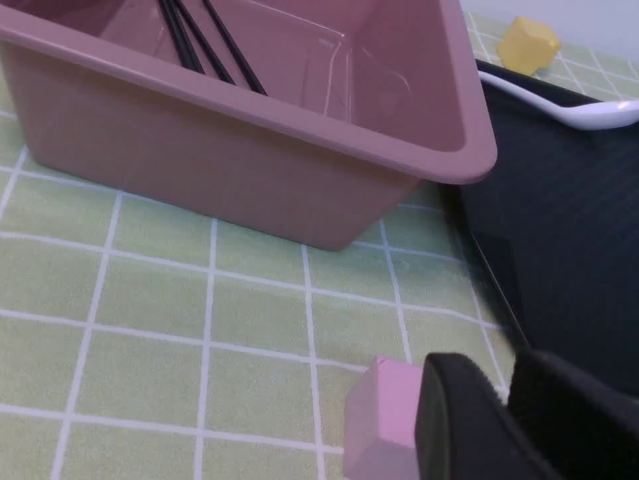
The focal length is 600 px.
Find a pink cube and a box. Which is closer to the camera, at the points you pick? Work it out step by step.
Pink cube: at (377, 420), depth ≈ 22.4 cm
Box: at (229, 159), depth ≈ 26.5 cm
Depths: 22.4 < 26.5
Answer: pink cube
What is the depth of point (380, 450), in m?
0.22
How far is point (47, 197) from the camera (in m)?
0.29
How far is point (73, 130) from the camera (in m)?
0.27
